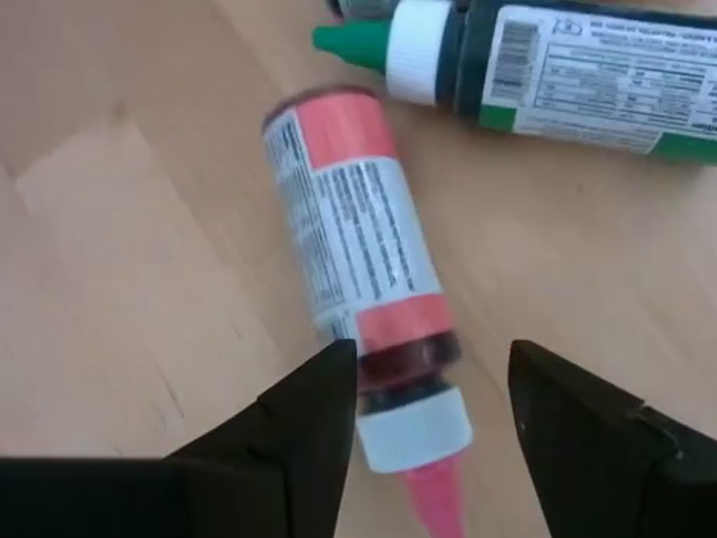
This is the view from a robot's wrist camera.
**Question:** Find which of the wooden table at (77, 242) and the pink food-colouring bottle at (353, 256) lies farther from the camera.
**Answer:** The wooden table.

**Question:** Find which of the point at (98, 390) and the point at (322, 127) lies farther from the camera.
**Answer:** The point at (98, 390).

**Question:** Find which of the point at (685, 123) and the point at (103, 313) lies farther from the camera.
**Answer:** The point at (103, 313).

**Question:** Find which of the point at (659, 348) and the point at (227, 183) lies farther from the camera.
**Answer:** The point at (227, 183).

**Question:** what is distance between the pink food-colouring bottle at (353, 256) and the wooden table at (77, 242)
**Answer:** ~10.6 cm.

**Question:** What distance is the point at (469, 298) from the camera at?
**Answer:** ~14.7 cm.

